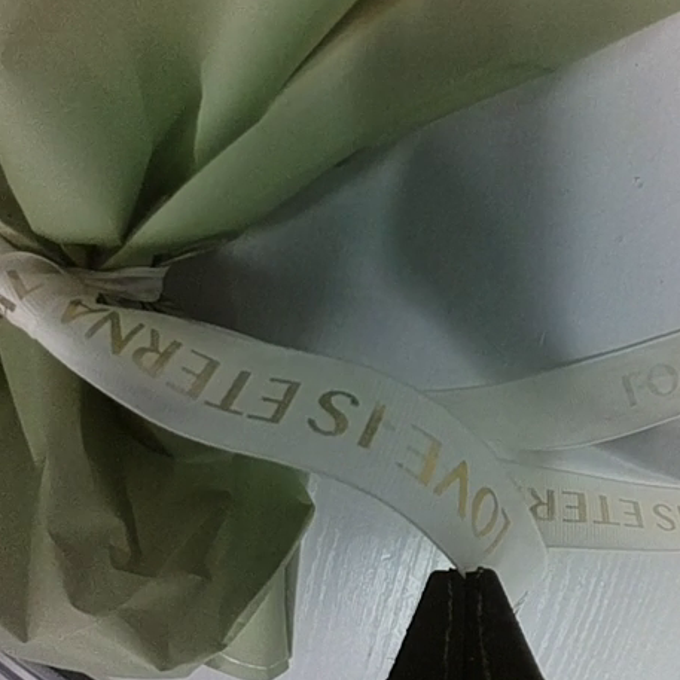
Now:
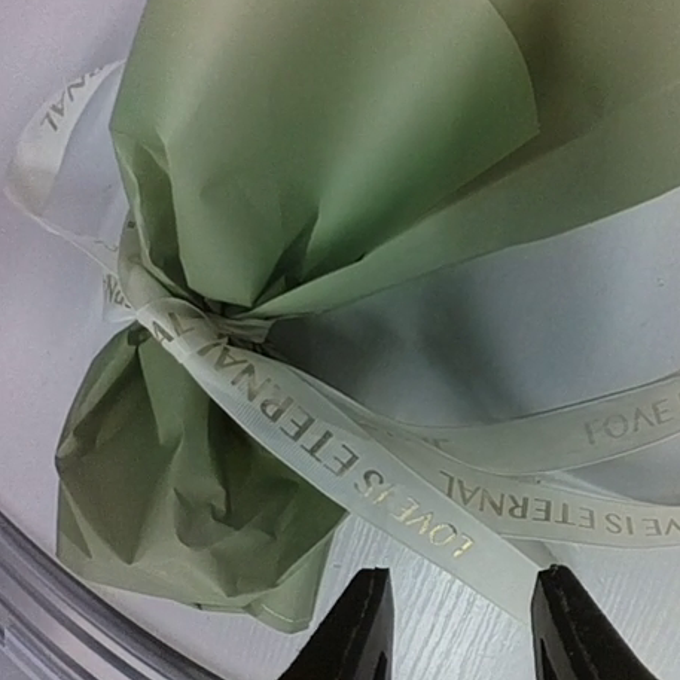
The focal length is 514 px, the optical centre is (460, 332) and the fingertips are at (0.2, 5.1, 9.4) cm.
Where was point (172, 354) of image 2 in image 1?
[21, 329]
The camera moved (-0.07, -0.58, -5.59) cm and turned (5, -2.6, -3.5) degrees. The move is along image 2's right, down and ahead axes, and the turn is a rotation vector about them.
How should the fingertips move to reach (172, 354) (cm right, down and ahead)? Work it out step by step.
In image 1: (21, 329)
Lens distortion: too large to triangulate
Depth ≈ 15.1 cm
Right of the camera ≈ -9.5 cm
Down from the camera ≈ 0.7 cm
From the fingertips = (right, down, depth) - fingertips = (-9.5, 0.7, 15.1) - (0.2, 5.1, 9.4) = (-9.7, -4.4, 5.7) cm
Is that point where the fingertips would close? no
